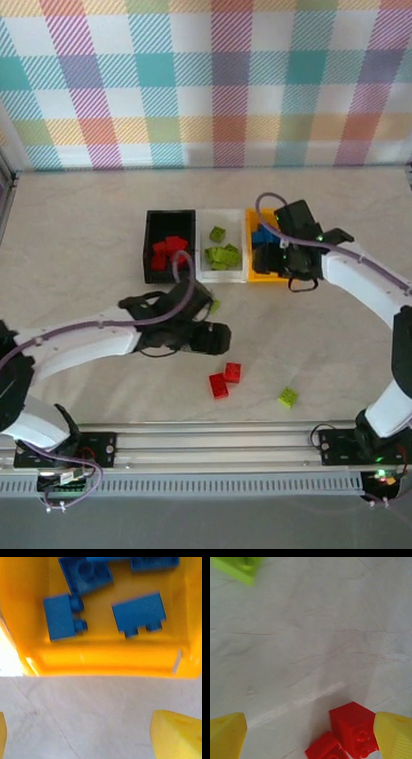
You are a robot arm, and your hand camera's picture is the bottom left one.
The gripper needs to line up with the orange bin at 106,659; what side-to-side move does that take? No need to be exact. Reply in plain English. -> Approximately 0.02 metres right.
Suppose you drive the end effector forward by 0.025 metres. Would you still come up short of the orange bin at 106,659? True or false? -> true
